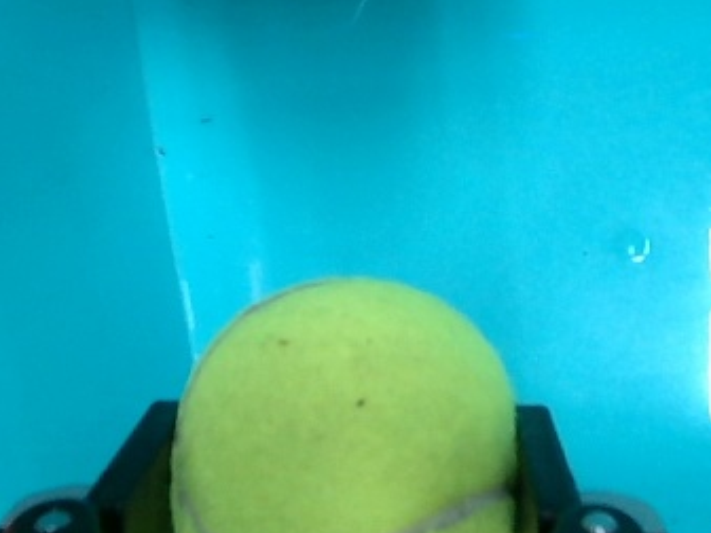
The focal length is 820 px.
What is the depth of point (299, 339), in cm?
13.4
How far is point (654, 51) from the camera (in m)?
0.243
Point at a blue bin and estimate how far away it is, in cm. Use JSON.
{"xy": [654, 43], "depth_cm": 24.2}
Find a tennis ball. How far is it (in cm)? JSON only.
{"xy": [345, 445], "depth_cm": 12.4}
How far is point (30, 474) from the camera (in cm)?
19.4
